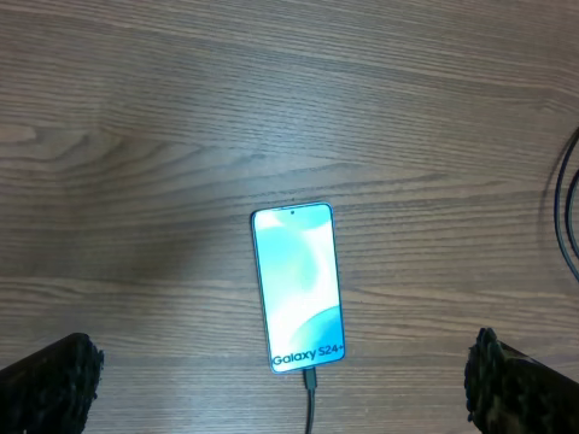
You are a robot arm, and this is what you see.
### Between the point at <554, 415> and the point at <89, 135>, how far is it, in centimeters?
Approximately 34.7 centimetres.

### I want to know how far the point at <543, 338> is from the camera. Give it in centimeters.
Approximately 45.2 centimetres.

### Compared with the point at <554, 415>, is the point at <356, 242> closer to the camera? Yes or no?
No.

### The point at <1, 106> or the point at <376, 359>, which one's closer?
The point at <1, 106>.

